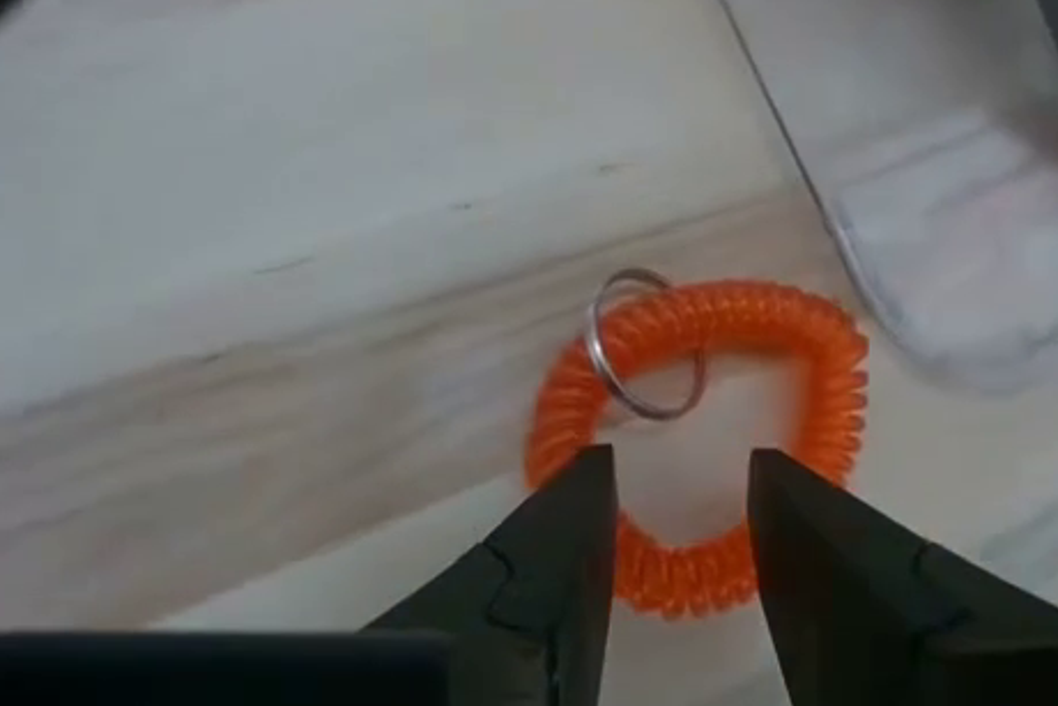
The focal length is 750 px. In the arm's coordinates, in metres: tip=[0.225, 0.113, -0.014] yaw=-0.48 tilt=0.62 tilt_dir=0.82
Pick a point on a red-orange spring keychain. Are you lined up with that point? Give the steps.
Red-orange spring keychain: at (681, 323)
Where the gripper would land if lowered vertically: (684, 486)
Offset right in the image ≈ -0.001 m
Offset up in the image ≈ 0.023 m
Image right, in the arm's axes = (cos(yaw), sin(yaw)) = (cos(-0.48), sin(-0.48)) = (0.887, -0.462)
Image up, in the arm's axes = (-sin(yaw), cos(yaw)) = (0.462, 0.887)
Move = offset right · image right + offset up · image up = -0.001 · (0.887, -0.462) + 0.023 · (0.462, 0.887) = (0.010, 0.021) m
New position = tip + move = (0.225, 0.113) + (0.010, 0.021) = (0.235, 0.134) m
Length of the move = √(0.010² + 0.021²) = 0.023 m
Lined up (within 0.02 m)? 0.023 ≥ 0.02, so no
